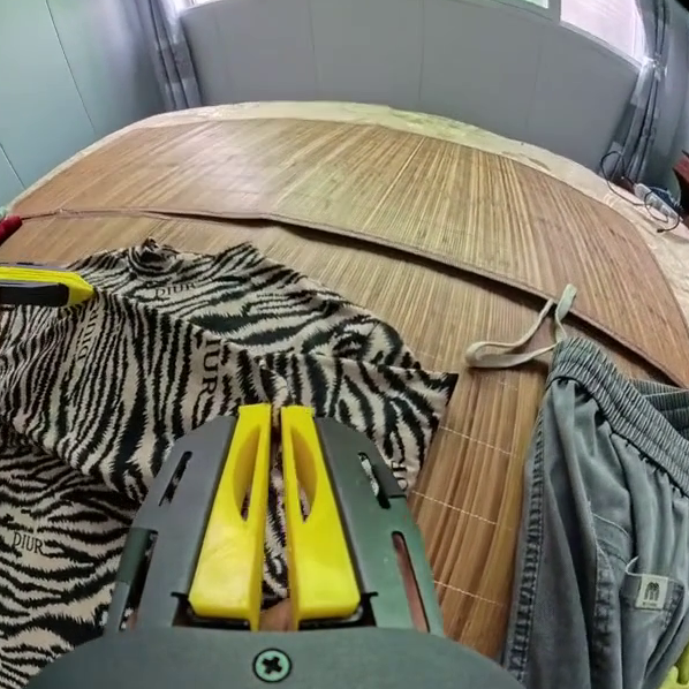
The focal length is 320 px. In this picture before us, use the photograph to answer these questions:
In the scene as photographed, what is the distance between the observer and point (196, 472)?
0.07 metres

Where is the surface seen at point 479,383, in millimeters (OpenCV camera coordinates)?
(121, 29, 277)

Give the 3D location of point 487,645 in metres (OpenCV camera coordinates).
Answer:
(0.111, 0.189, 0.144)

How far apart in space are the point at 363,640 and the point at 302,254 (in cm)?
37.4

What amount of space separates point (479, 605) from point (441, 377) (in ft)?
0.55

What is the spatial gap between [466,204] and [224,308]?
0.41 m

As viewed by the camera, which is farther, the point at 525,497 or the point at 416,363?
the point at 416,363

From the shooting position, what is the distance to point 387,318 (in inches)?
12.39

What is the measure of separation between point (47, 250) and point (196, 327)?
45.2 cm

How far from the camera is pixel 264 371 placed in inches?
9.78

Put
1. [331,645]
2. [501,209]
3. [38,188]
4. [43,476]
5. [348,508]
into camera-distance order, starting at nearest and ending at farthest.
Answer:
[331,645]
[348,508]
[43,476]
[501,209]
[38,188]

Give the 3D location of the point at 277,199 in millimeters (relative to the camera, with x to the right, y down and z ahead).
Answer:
(-91, -217, 457)

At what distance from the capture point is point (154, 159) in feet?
2.16

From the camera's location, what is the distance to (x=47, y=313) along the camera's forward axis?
301mm

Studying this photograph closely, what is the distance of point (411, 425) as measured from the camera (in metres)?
0.23

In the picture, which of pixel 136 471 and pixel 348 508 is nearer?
pixel 348 508

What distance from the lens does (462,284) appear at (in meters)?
0.36

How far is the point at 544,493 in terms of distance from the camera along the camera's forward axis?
0.18 m

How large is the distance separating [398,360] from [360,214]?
25.0cm

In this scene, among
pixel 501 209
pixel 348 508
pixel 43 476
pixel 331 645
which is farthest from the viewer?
pixel 501 209

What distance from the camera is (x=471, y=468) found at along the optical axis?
0.23m

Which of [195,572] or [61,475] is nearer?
[195,572]

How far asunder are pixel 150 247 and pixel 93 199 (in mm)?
374
